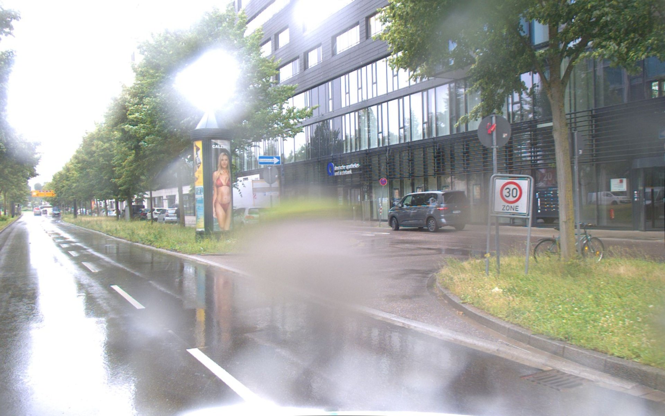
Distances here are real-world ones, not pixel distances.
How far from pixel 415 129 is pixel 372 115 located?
5.37 metres

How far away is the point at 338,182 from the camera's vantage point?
2018 inches

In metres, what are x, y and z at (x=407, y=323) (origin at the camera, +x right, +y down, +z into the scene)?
(0.93, 1.52, 7.49)

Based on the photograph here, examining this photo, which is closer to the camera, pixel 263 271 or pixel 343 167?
pixel 263 271

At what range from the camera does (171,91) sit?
25773mm

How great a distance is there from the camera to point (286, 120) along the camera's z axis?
26.6 metres

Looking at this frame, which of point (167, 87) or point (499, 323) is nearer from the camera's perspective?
point (499, 323)

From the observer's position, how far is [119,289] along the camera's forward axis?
11.0 metres

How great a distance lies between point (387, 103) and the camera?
129 ft

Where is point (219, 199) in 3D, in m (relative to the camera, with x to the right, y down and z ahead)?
(-4.68, -0.20, 22.01)

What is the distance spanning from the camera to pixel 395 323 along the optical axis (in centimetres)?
744

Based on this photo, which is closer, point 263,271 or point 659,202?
point 263,271

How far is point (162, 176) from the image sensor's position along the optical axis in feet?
124

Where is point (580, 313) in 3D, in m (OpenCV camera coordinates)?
(2.78, 1.19, 6.41)

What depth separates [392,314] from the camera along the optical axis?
7.87m

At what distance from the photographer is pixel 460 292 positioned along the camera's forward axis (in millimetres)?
9015

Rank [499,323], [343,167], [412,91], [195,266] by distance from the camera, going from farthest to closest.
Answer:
[343,167] → [412,91] → [195,266] → [499,323]

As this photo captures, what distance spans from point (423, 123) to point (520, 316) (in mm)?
29858

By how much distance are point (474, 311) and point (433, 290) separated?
2.37m

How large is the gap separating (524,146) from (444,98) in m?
6.32

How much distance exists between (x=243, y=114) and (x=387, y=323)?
21.2 meters

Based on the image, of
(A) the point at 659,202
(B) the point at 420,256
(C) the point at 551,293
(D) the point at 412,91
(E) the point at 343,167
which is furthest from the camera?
(E) the point at 343,167

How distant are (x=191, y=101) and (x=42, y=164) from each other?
32.7 meters
